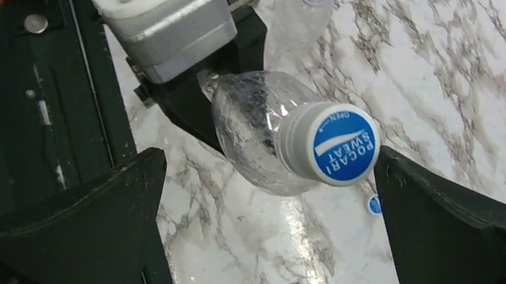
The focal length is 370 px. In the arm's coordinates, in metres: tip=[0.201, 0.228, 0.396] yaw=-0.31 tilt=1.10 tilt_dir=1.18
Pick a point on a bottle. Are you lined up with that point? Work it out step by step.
Bottle: pixel (290, 140)
Spot straight below the gripper: (268, 155)
Offset right in the image ≈ 0.006 m
Offset up in the image ≈ 0.004 m
Image right, in the arm's axes = (cos(yaw), sin(yaw)) = (cos(-0.31), sin(-0.31)) = (0.952, -0.305)
Image up, in the arm's axes = (-sin(yaw), cos(yaw)) = (0.305, 0.952)
Move = offset right × image right + offset up × image up = 0.006 × (0.952, -0.305) + 0.004 × (0.305, 0.952) = (0.007, 0.002) m
Target = tip + move = (0.201, 0.228) + (0.007, 0.002) = (0.208, 0.230) m
Distance to move = √(0.007² + 0.002²) = 0.007 m
Lined up (within 0.02 m)? 0.007 < 0.02, so yes
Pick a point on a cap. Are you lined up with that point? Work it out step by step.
Cap: pixel (329, 144)
Spot straight below the gripper: (268, 155)
Offset right in the image ≈ 0.017 m
Offset up in the image ≈ 0.001 m
Image right, in the arm's axes = (cos(yaw), sin(yaw)) = (cos(-0.31), sin(-0.31)) = (0.952, -0.305)
Image up, in the arm's axes = (-sin(yaw), cos(yaw)) = (0.305, 0.952)
Move = offset right × image right + offset up × image up = 0.017 × (0.952, -0.305) + 0.001 × (0.305, 0.952) = (0.016, -0.004) m
Target = tip + move = (0.201, 0.228) + (0.016, -0.004) = (0.217, 0.224) m
Distance to move = √(0.016² + (-0.004)²) = 0.016 m
Lined up (within 0.02 m)? 0.016 < 0.02, so yes
